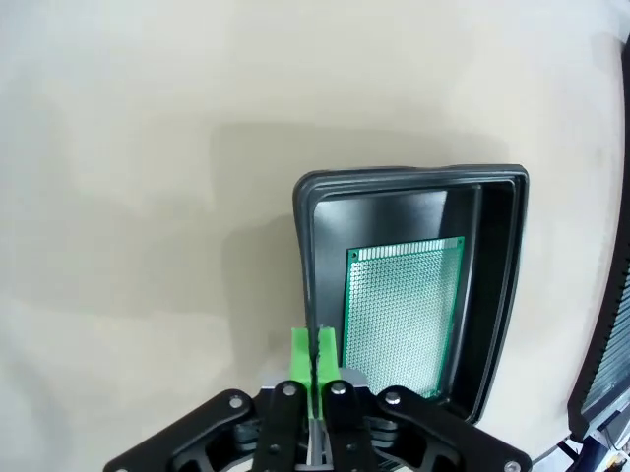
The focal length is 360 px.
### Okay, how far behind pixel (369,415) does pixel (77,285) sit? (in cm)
4.7 cm

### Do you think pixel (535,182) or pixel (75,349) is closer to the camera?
Pixel (75,349)

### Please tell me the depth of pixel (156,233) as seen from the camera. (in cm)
15.3 cm

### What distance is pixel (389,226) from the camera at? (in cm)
16.4 cm

